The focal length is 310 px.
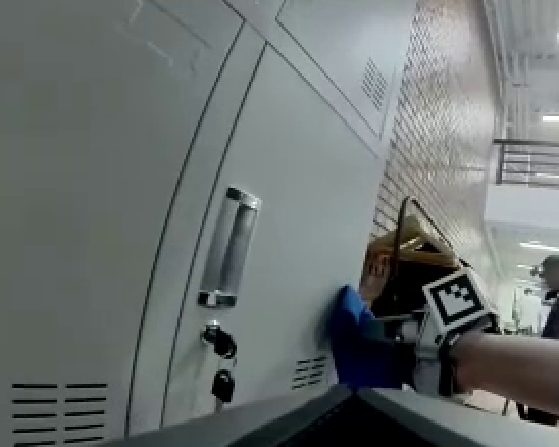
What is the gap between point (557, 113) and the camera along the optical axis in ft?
12.67

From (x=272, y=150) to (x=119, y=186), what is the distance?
0.15 m

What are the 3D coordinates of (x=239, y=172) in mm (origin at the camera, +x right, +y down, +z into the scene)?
(-37, -47, 288)

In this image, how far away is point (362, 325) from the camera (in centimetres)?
40.2

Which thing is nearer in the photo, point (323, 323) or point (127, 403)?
point (127, 403)

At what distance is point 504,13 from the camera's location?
3.24 m

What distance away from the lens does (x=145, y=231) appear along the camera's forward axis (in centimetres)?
23.0

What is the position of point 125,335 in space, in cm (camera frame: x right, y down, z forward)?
(-11.8, 8.2, 22.1)

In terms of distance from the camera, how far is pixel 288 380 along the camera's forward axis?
0.36 metres

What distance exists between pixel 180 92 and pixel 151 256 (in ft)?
0.42

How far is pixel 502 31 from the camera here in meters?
3.47

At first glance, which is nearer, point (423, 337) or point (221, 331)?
point (221, 331)

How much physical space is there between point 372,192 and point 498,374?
32.3 cm

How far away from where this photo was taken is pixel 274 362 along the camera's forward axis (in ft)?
1.11

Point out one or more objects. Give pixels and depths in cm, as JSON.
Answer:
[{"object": "cloth", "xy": [351, 337], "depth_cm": 40.5}]

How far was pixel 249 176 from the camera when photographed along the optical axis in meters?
0.30

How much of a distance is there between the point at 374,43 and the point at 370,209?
0.27 m

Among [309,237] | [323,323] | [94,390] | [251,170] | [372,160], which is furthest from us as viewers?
[372,160]
